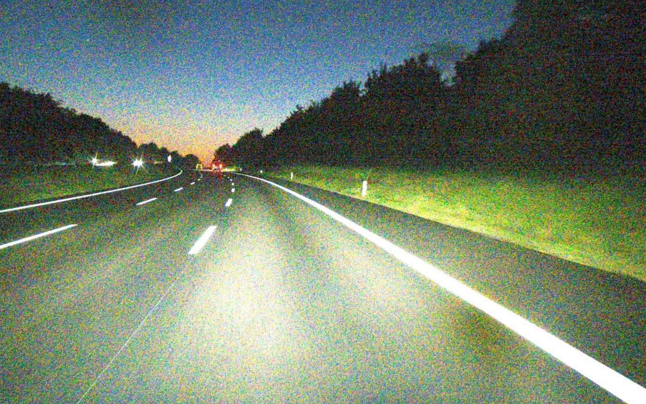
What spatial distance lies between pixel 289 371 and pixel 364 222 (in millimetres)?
16555

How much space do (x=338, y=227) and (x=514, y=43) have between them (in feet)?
45.7

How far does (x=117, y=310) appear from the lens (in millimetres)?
8222

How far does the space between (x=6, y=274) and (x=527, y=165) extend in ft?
65.5

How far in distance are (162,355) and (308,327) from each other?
166 cm

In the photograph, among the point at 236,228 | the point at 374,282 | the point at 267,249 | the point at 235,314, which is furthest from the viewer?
the point at 236,228

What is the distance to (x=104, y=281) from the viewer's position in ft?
34.0

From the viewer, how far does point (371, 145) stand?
60.1m

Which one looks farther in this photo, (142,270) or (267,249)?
(267,249)

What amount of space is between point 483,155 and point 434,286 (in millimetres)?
23005

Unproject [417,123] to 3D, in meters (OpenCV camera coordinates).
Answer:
(5.87, -4.69, 47.31)

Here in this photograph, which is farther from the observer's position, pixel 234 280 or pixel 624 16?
pixel 624 16

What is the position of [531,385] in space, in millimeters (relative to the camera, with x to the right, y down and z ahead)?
(1527, 1280, 5675)

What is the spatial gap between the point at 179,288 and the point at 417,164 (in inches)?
1344

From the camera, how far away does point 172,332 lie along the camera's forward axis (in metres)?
7.12

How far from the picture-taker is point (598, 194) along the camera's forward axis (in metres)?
21.3

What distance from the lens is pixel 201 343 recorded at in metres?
6.67

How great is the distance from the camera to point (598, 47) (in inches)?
922

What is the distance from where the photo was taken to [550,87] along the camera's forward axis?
26221mm

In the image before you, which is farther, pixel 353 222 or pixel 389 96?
pixel 389 96

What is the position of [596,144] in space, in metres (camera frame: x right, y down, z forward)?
(8.09, -1.64, 22.68)

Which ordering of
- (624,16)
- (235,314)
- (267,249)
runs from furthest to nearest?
(624,16) > (267,249) > (235,314)

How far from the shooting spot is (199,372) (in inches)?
228
